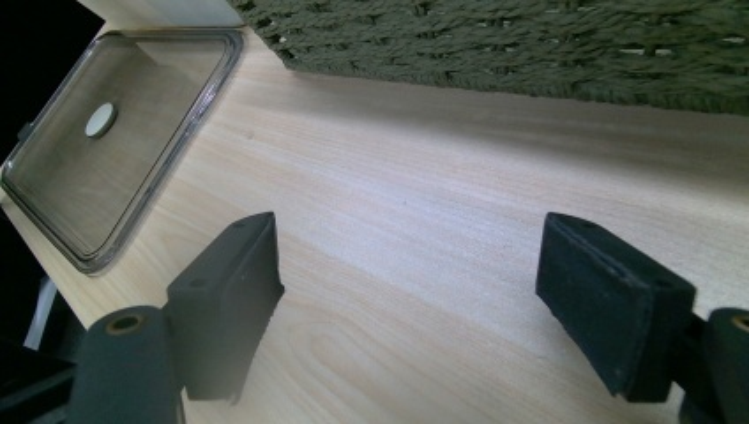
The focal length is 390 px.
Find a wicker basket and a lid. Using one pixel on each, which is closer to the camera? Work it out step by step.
Wicker basket: pixel (631, 52), depth ≈ 11.3 cm
Lid: pixel (83, 172), depth ≈ 32.4 cm
Comparison: 11.3 < 32.4
Closer to the camera: wicker basket
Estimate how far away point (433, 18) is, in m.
0.14
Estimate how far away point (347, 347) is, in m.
0.15
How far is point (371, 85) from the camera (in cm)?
19.8
